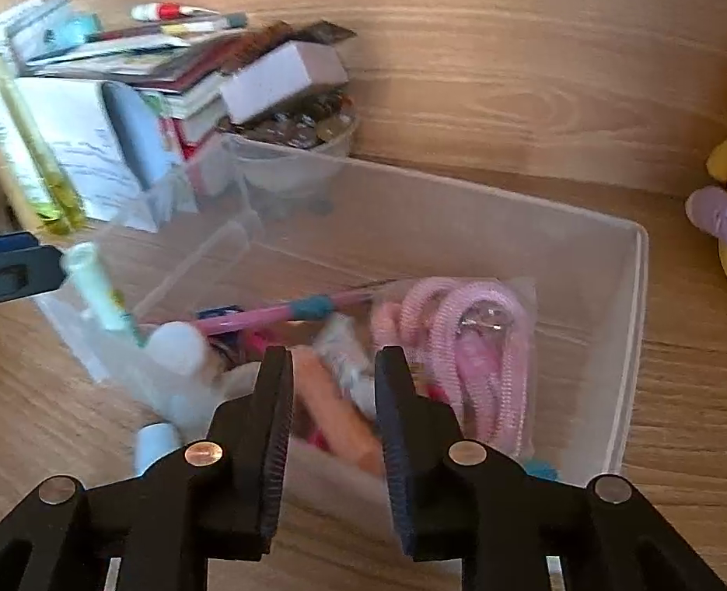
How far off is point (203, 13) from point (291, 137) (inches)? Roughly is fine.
6 in

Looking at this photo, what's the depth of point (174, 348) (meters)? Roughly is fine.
0.19 m

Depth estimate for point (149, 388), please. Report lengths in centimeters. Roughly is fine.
21 cm

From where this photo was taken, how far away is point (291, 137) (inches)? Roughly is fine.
13 in

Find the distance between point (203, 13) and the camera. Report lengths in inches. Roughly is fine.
13 in

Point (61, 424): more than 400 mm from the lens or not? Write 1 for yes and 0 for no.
0

